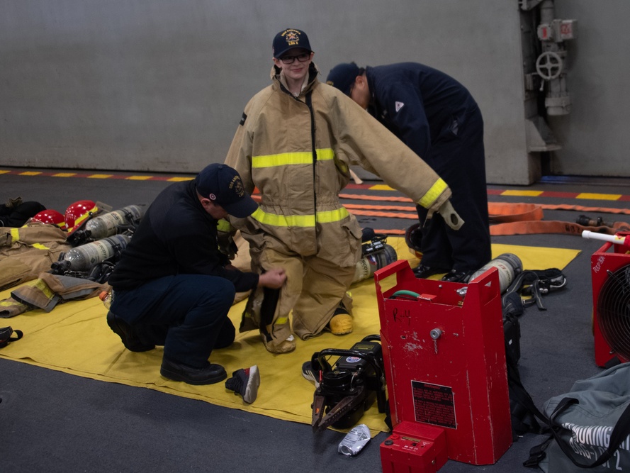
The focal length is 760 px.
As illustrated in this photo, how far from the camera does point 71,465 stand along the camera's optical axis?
11.6 ft

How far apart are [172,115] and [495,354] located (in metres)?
8.13

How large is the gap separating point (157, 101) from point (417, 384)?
8.21 metres

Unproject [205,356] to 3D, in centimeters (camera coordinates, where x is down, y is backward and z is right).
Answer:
(66, -419, -60)

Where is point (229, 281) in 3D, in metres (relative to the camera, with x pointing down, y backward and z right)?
(0.24, -4.15, -0.47)

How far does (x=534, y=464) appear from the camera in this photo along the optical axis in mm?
3070

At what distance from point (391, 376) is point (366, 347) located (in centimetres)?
50

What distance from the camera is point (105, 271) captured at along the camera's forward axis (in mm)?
6079

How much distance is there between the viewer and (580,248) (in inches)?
226

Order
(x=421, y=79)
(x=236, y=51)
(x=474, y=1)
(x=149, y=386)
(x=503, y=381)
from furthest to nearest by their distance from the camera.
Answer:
(x=236, y=51)
(x=474, y=1)
(x=421, y=79)
(x=149, y=386)
(x=503, y=381)

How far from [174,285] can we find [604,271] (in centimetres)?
219

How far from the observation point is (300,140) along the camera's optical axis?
433 centimetres

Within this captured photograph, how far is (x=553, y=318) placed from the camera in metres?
4.50

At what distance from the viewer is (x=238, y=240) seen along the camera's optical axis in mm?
5990

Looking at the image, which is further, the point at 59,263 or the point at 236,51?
the point at 236,51

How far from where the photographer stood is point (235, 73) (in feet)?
31.7

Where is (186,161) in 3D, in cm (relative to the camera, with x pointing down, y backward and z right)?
(-103, -1053, -178)

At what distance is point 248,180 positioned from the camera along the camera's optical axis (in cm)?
454

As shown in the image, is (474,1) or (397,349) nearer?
(397,349)

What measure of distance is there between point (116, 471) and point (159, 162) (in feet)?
25.6

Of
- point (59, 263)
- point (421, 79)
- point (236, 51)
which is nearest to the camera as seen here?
point (421, 79)

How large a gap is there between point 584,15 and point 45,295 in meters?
5.49

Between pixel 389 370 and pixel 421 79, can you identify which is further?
pixel 421 79
